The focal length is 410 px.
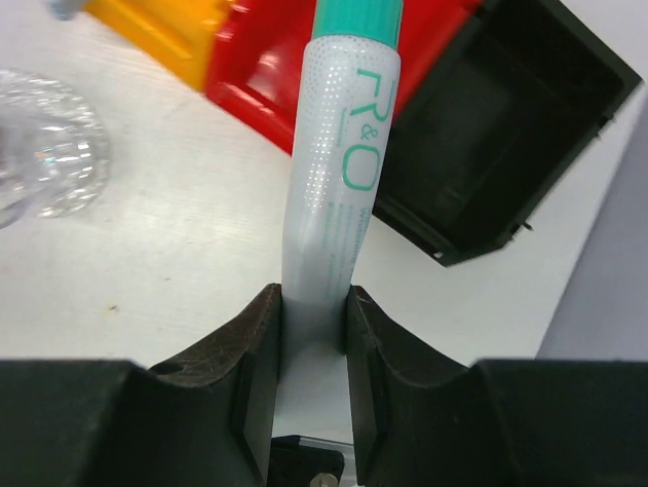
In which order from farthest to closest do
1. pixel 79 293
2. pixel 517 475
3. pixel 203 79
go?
1. pixel 79 293
2. pixel 203 79
3. pixel 517 475

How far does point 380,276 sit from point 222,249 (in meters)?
0.15

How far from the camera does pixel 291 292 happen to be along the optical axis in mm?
129

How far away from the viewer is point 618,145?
362 millimetres

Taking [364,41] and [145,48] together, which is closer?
[364,41]

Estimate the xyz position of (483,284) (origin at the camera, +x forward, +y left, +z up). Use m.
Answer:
(0.390, -0.153, -0.039)

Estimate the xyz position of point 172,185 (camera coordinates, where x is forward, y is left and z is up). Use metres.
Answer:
(0.350, 0.132, 0.051)

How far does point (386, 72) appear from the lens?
0.392 feet

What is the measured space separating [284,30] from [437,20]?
0.391ft

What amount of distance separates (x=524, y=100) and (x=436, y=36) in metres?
0.13

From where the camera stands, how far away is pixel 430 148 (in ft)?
1.13

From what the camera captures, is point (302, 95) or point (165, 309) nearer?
point (302, 95)

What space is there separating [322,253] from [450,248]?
0.751 feet

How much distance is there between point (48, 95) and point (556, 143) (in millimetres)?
397

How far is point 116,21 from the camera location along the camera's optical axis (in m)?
0.27

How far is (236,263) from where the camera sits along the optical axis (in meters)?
0.37

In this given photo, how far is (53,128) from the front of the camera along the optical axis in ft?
1.08

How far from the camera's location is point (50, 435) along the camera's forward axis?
0.03 meters

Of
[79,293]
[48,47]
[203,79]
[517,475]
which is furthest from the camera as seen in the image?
[79,293]

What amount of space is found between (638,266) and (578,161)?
105 millimetres

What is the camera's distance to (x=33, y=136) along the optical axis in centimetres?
33.1

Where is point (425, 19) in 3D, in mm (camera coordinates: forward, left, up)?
(315, -80, 176)

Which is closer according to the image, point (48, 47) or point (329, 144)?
point (329, 144)
